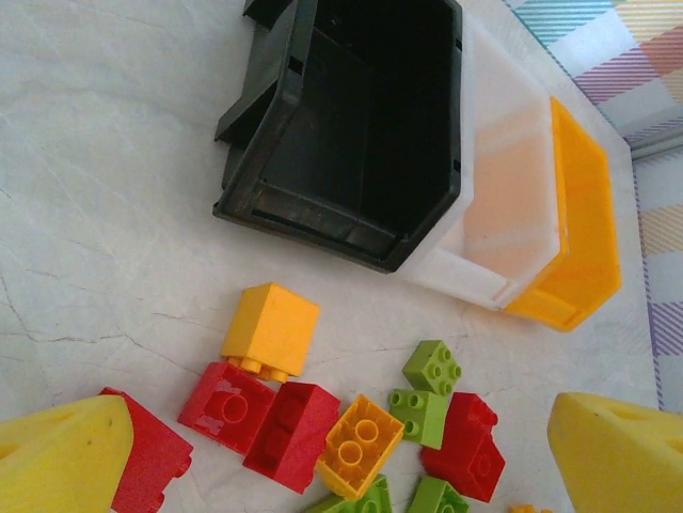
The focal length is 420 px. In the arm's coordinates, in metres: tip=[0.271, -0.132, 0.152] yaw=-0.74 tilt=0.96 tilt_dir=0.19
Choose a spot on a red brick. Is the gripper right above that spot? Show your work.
Red brick: pixel (149, 454)
Where the gripper would land: (148, 394)
Error right in the image ≈ -0.007 m
Error up in the image ≈ -0.021 m
Image right, in the arm's axes = (cos(yaw), sin(yaw)) = (cos(-0.74), sin(-0.74)) = (0.738, -0.674)
Image up, in the arm's axes = (-sin(yaw), cos(yaw)) = (0.674, 0.738)
Move = error right * image right + error up * image up = -0.007 * (0.738, -0.674) + (-0.021) * (0.674, 0.738) = (-0.019, -0.011) m
New position = tip + move = (0.271, -0.132) + (-0.019, -0.011) = (0.252, -0.143) m
Distance to move = sqrt((-0.019)^2 + (-0.011)^2) = 0.022 m
Lined up (within 0.02 m)? 0.022 >= 0.02, so no
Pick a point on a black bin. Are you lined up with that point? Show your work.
Black bin: pixel (352, 128)
Where the gripper would land: (148, 394)
Error right in the image ≈ 0.119 m
Error up in the image ≈ 0.179 m
Image right, in the arm's axes = (cos(yaw), sin(yaw)) = (cos(-0.74), sin(-0.74)) = (0.738, -0.674)
Image up, in the arm's axes = (-sin(yaw), cos(yaw)) = (0.674, 0.738)
Move = error right * image right + error up * image up = 0.119 * (0.738, -0.674) + 0.179 * (0.674, 0.738) = (0.208, 0.052) m
New position = tip + move = (0.271, -0.132) + (0.208, 0.052) = (0.479, -0.080) m
Distance to move = sqrt(0.208^2 + 0.052^2) = 0.214 m
Lined up (within 0.02 m)? 0.214 >= 0.02, so no
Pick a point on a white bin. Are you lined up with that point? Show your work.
White bin: pixel (507, 215)
Where the gripper would land: (148, 394)
Error right in the image ≈ 0.250 m
Error up in the image ≈ 0.131 m
Image right, in the arm's axes = (cos(yaw), sin(yaw)) = (cos(-0.74), sin(-0.74)) = (0.738, -0.674)
Image up, in the arm's axes = (-sin(yaw), cos(yaw)) = (0.674, 0.738)
Move = error right * image right + error up * image up = 0.250 * (0.738, -0.674) + 0.131 * (0.674, 0.738) = (0.273, -0.072) m
New position = tip + move = (0.271, -0.132) + (0.273, -0.072) = (0.544, -0.204) m
Distance to move = sqrt(0.273^2 + (-0.072)^2) = 0.282 m
Lined up (within 0.02 m)? 0.282 >= 0.02, so no
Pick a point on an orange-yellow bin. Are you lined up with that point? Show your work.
Orange-yellow bin: pixel (588, 234)
Where the gripper would land: (148, 394)
Error right in the image ≈ 0.371 m
Error up in the image ≈ 0.135 m
Image right, in the arm's axes = (cos(yaw), sin(yaw)) = (cos(-0.74), sin(-0.74)) = (0.738, -0.674)
Image up, in the arm's axes = (-sin(yaw), cos(yaw)) = (0.674, 0.738)
Move = error right * image right + error up * image up = 0.371 * (0.738, -0.674) + 0.135 * (0.674, 0.738) = (0.365, -0.150) m
New position = tip + move = (0.271, -0.132) + (0.365, -0.150) = (0.636, -0.282) m
Distance to move = sqrt(0.365^2 + (-0.150)^2) = 0.395 m
Lined up (within 0.02 m)? 0.395 >= 0.02, so no
